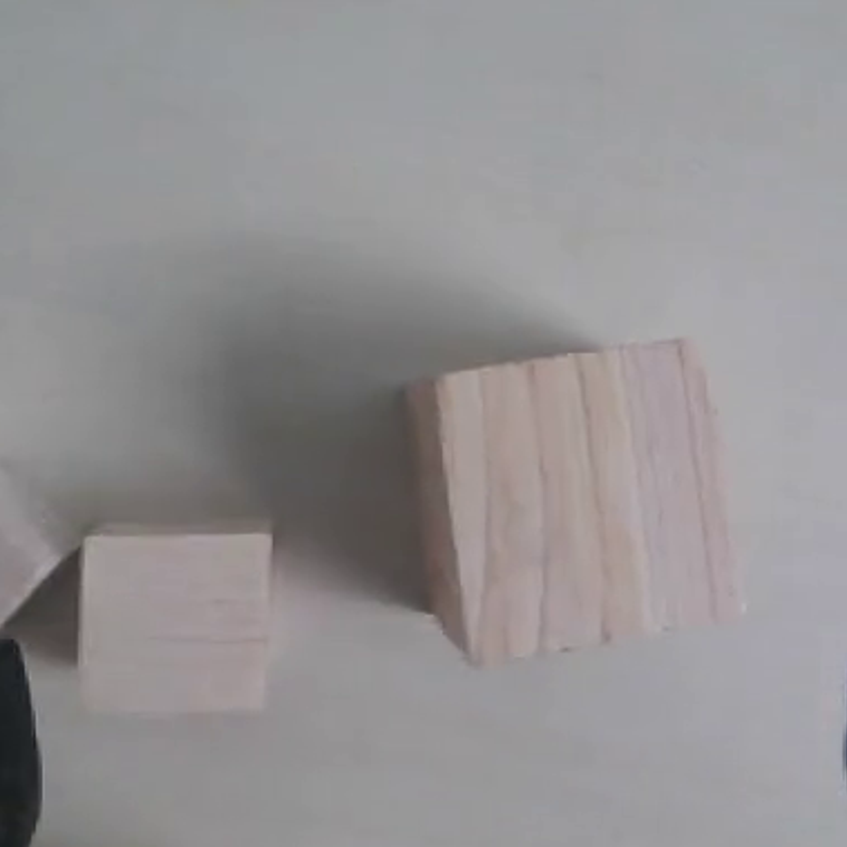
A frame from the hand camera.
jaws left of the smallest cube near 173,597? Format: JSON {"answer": false}
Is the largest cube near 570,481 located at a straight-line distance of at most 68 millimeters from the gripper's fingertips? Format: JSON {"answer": false}
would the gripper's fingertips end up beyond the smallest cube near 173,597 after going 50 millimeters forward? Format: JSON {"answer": false}
